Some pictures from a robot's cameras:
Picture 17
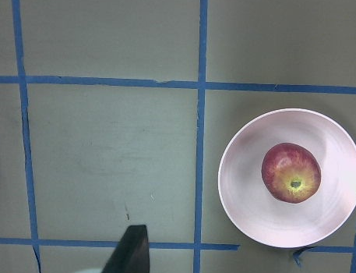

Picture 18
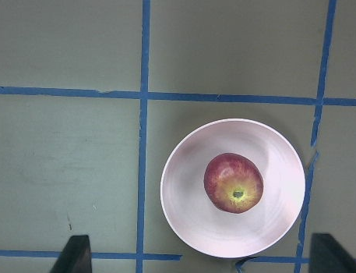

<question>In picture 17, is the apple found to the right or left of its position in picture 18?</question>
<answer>Right</answer>
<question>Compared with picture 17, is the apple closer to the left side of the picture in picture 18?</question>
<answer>Yes</answer>
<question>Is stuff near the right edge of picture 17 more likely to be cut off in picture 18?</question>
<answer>No</answer>
